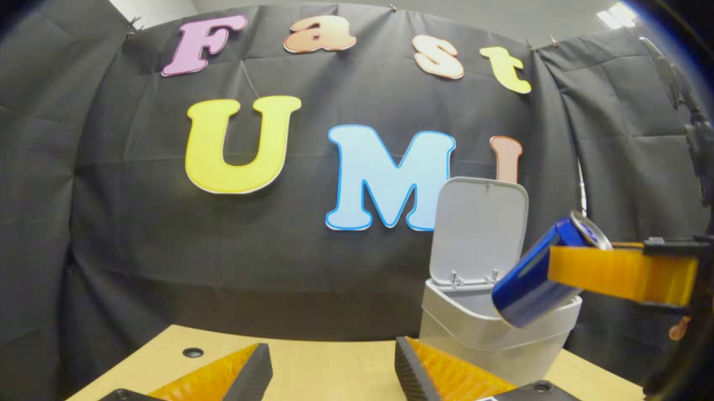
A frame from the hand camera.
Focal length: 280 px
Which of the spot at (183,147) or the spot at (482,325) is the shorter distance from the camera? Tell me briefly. The spot at (482,325).
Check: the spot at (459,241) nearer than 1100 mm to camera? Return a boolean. true
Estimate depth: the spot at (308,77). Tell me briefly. Close to 808 mm.
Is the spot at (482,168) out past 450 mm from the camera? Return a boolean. true
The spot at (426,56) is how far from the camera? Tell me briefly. Its depth is about 911 mm.
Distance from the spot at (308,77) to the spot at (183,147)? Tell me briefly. Somewhere around 478 mm.
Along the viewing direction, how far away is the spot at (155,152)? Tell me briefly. Depth: 684 mm.
